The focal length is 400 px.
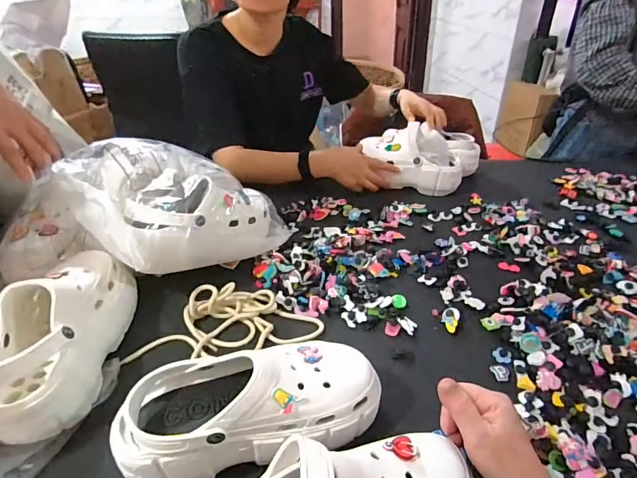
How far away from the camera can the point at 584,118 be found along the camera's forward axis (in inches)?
43.56

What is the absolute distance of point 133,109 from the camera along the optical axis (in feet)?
7.203

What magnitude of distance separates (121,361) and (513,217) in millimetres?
729

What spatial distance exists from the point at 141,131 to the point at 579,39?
2.045 m

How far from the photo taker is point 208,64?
1014 mm

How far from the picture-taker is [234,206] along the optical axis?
0.652m

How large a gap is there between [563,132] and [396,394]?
110.3 centimetres

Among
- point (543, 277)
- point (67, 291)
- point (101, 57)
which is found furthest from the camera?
point (101, 57)

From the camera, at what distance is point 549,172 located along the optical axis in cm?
101.0

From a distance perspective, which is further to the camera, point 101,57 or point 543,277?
point 101,57

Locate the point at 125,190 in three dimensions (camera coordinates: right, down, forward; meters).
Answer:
(-0.267, -0.068, 0.593)

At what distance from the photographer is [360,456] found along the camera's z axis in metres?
0.324

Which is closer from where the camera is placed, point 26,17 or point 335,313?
point 335,313

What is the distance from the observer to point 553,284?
2.041 feet

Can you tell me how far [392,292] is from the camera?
629 mm

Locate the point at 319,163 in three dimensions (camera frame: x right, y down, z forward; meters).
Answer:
(0.003, -0.160, 0.860)

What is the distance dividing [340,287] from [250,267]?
6.56 inches

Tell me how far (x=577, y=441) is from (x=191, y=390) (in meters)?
0.412

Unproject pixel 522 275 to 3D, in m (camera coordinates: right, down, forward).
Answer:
(0.345, 0.062, 0.653)

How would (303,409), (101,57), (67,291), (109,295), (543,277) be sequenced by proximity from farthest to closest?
(101,57)
(543,277)
(109,295)
(67,291)
(303,409)

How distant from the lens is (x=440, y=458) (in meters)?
0.336

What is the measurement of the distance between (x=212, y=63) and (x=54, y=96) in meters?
1.909

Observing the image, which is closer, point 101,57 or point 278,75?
point 278,75
